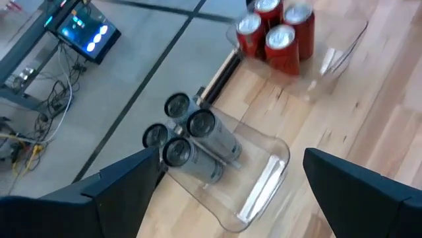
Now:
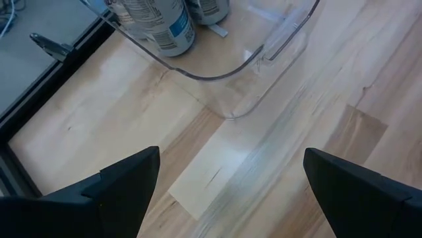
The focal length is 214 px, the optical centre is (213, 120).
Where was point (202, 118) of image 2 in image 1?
[232, 222]
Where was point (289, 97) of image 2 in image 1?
[279, 209]
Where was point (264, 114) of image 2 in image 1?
[266, 219]
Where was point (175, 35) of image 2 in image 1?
[212, 177]
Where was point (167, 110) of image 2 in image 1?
[212, 217]
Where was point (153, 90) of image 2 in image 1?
[202, 203]
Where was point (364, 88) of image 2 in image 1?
hidden
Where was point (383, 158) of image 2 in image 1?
out of view
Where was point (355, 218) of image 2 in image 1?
on the gripper
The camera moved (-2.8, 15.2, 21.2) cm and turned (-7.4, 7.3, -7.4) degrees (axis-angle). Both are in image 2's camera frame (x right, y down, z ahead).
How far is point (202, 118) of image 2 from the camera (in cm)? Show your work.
Match in image 1: (232, 222)
Lens distortion: small
Without the rotation = (232, 222) rotated by (7.4, -7.3, 7.4) degrees = (194, 190)
Shift in y = 190 - 118 = 72 px
Pixels from centre = 190 - 120 = 70 px
Depth = (focal length × move down - pixels from centre × move ahead) / shift = (214 × 15.2 - 70 × 21.2) / 72 = (3252.8 - 1484) / 72 = 1768.8 / 72 = 24.6 cm
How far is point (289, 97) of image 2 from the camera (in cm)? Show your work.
Match in image 1: (279, 209)
Lens distortion: small
Without the rotation = (279, 209) rotated by (7.4, -7.3, 7.4) degrees = (239, 182)
Shift in y = 182 - 97 = 85 px
Pixels from centre = 182 - 120 = 62 px
Depth = (focal length × move down - pixels from centre × move ahead) / shift = (214 × 15.2 - 62 × 21.2) / 85 = (3252.8 - 1314.4) / 85 = 1938.4 / 85 = 22.8 cm
